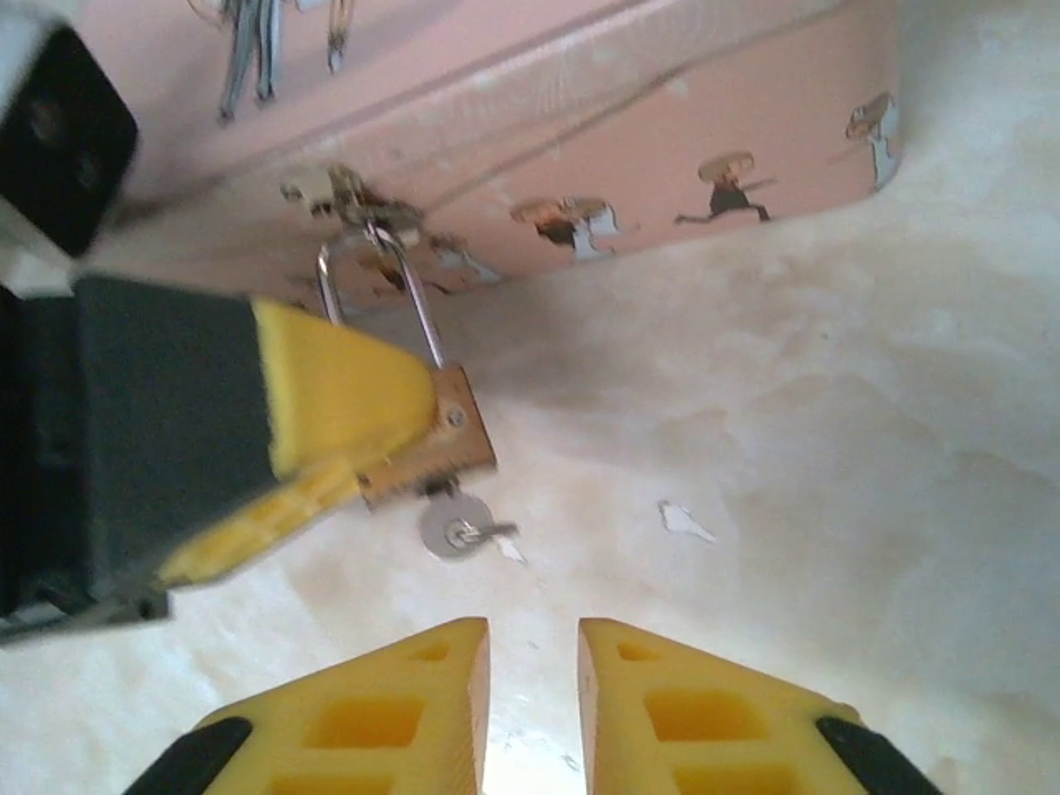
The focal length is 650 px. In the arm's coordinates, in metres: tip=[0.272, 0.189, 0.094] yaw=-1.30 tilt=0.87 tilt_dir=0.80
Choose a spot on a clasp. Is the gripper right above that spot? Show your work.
Clasp: pixel (356, 199)
Going straight down, the gripper lands at: (703, 623)
Error right in the picture ≈ -0.056 m
Error up in the picture ≈ 0.100 m
Picture right, in the arm's axes = (cos(yaw), sin(yaw)) = (cos(-1.30), sin(-1.30)) = (0.267, -0.964)
Picture up, in the arm's axes = (-sin(yaw), cos(yaw)) = (0.964, 0.267)
Move = error right · picture right + error up · picture up = -0.056 · (0.267, -0.964) + 0.100 · (0.964, 0.267) = (0.081, 0.081) m
Target = tip + move = (0.272, 0.189) + (0.081, 0.081) = (0.353, 0.270) m
Length of the move = √(0.081² + 0.081²) = 0.115 m
Lined up (within 0.02 m)? 0.115 ≥ 0.02, so no
